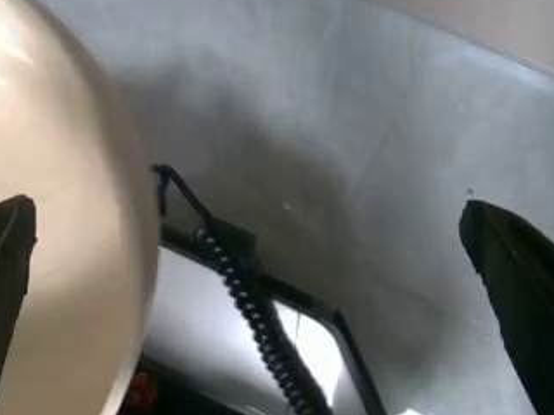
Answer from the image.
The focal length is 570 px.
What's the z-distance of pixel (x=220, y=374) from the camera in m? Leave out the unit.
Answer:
0.446
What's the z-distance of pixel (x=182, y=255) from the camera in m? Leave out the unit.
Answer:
0.436
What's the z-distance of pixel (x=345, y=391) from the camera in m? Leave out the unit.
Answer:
0.444
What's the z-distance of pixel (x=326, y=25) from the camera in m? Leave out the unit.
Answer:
0.664
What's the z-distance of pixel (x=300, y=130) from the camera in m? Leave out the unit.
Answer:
0.674
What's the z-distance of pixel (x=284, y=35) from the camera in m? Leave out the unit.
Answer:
0.668
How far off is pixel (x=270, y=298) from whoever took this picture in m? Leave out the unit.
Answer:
0.436
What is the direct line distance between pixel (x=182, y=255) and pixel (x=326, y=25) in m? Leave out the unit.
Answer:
0.357
